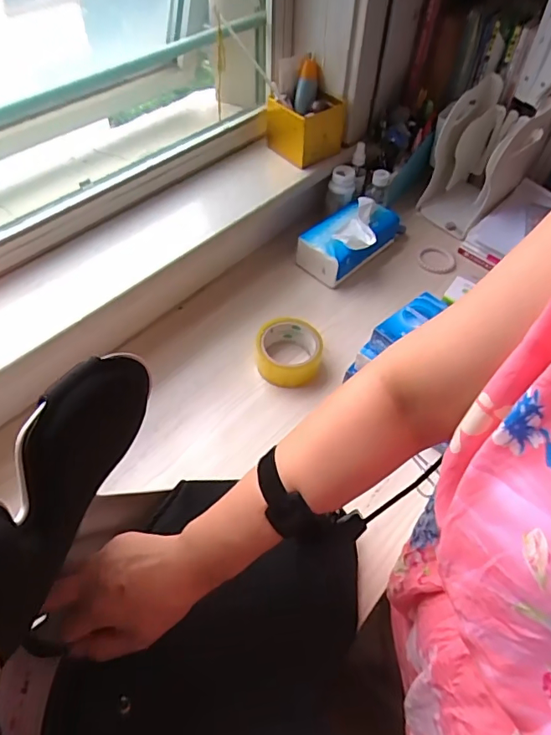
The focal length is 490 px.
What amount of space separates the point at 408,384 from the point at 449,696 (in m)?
0.250

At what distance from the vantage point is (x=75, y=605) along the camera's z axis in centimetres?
40.8

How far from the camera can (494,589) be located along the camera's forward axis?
0.282 metres

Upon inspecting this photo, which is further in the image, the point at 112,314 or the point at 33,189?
the point at 33,189

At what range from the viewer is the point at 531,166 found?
98.2 cm

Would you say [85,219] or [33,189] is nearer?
[85,219]

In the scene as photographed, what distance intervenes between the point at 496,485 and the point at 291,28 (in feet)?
2.732

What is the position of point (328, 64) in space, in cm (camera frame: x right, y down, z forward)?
(9.7, -55.4, 87.4)

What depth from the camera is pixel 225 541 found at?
0.417m

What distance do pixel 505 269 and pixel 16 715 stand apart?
518mm

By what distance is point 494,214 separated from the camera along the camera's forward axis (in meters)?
0.925

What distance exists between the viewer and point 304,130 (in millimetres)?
810

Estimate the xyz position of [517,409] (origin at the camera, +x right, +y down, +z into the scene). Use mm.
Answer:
(135, 23, 268)

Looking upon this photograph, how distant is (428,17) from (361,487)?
0.877 meters

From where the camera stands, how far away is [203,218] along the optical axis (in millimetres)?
773

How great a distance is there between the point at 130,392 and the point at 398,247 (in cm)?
73.9

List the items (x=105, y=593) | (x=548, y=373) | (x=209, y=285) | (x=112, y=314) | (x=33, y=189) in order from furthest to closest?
(x=33, y=189) → (x=209, y=285) → (x=112, y=314) → (x=105, y=593) → (x=548, y=373)

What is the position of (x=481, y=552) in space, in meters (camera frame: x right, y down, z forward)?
(0.122, 0.110, 0.290)

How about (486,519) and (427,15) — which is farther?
(427,15)

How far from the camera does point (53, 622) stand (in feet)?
1.356

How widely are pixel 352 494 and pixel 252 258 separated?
1.865 feet

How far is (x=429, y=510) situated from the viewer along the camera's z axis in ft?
1.540

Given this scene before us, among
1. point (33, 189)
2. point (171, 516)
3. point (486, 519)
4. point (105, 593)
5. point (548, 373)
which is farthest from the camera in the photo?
point (33, 189)
